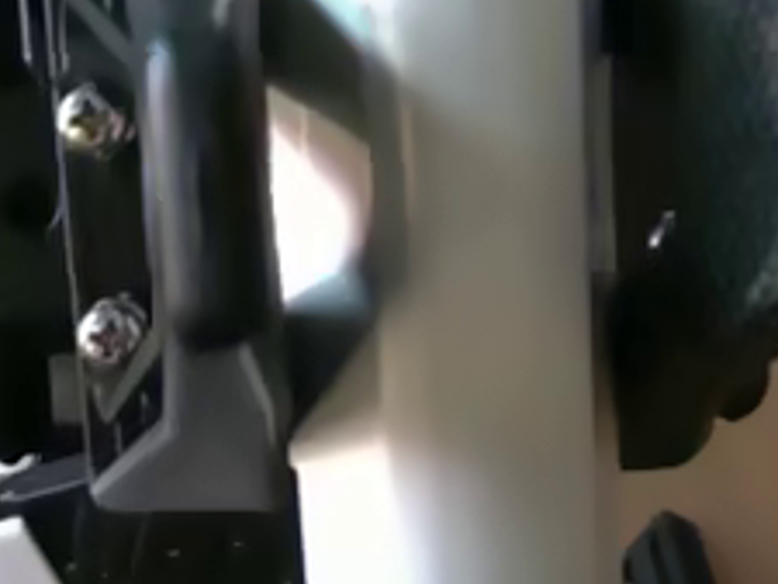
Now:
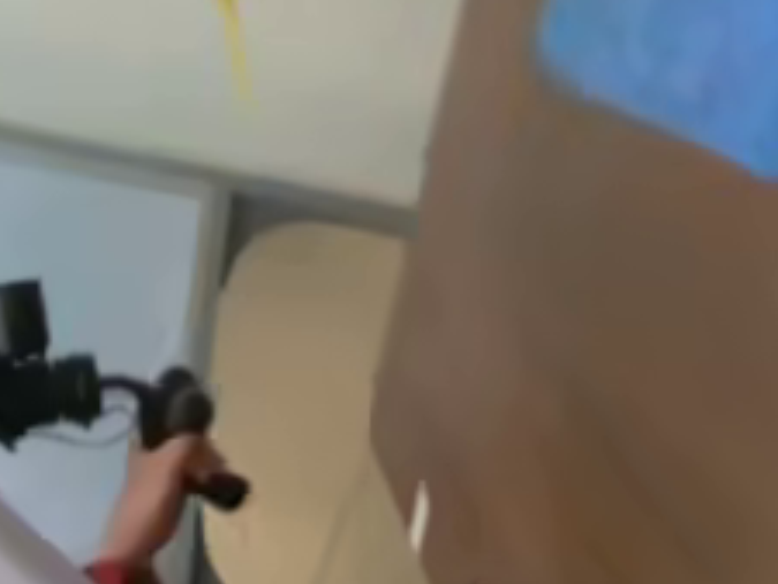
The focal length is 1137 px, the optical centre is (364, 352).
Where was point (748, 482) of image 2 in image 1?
out of view
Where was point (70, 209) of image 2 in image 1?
out of view
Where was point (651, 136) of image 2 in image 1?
out of view
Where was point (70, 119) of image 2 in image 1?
out of view
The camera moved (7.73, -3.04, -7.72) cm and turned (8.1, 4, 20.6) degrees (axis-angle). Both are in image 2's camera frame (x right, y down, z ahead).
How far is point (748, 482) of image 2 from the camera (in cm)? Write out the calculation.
In image 1: out of view, so can't triangulate
Depth ≈ 39.6 cm
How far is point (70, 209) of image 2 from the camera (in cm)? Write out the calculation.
In image 1: out of view, so can't triangulate
Depth ≈ 161.2 cm
